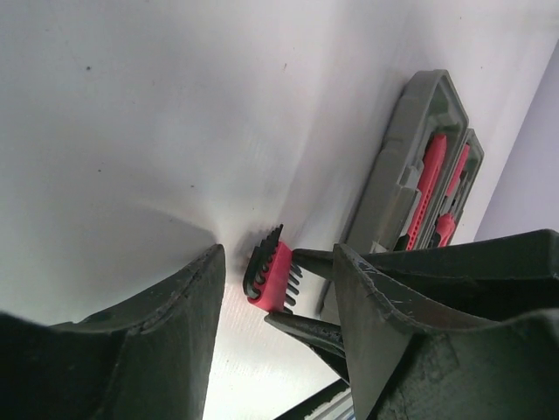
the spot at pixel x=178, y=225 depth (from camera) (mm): 129
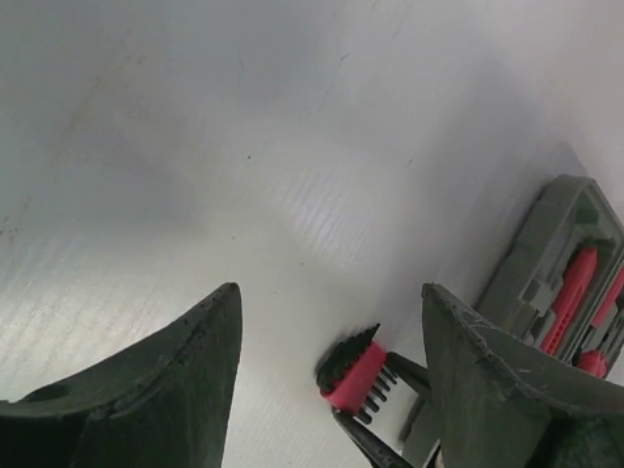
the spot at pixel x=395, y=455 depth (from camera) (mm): 218
